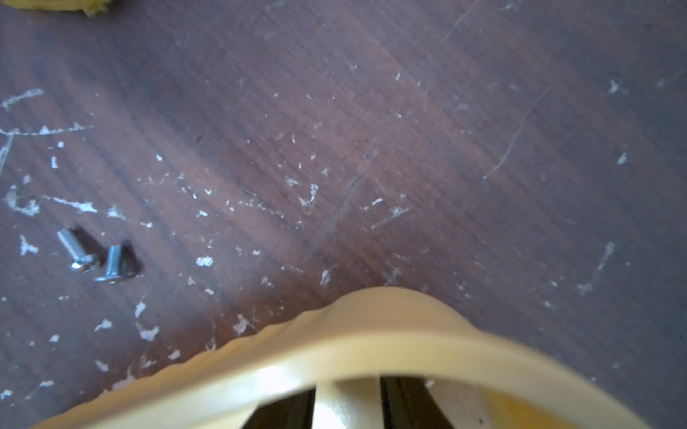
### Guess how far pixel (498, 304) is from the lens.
9.3 centimetres

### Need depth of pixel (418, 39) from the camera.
9.8 centimetres

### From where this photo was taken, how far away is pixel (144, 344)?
11.0 centimetres

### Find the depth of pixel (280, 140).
10.4 centimetres

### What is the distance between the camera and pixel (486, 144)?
9.5 centimetres

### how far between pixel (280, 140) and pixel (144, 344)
10.7 centimetres

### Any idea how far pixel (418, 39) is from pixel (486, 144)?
4.8 centimetres

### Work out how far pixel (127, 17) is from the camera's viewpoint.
11.3 centimetres

